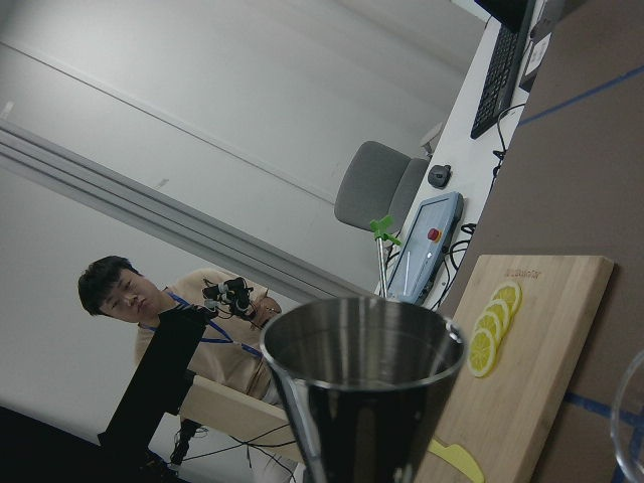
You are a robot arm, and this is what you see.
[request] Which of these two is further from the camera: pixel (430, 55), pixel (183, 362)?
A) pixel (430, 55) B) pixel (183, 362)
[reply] A
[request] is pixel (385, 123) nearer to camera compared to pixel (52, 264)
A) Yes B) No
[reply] B
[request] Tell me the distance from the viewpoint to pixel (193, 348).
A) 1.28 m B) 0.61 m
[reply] A
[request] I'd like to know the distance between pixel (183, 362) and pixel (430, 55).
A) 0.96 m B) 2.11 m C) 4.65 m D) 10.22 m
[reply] B
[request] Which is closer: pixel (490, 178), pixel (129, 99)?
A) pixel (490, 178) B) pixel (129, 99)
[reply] A
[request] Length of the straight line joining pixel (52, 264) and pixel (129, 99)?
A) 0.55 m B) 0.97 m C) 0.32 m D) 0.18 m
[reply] B
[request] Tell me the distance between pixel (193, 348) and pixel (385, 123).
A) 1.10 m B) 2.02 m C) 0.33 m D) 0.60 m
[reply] B
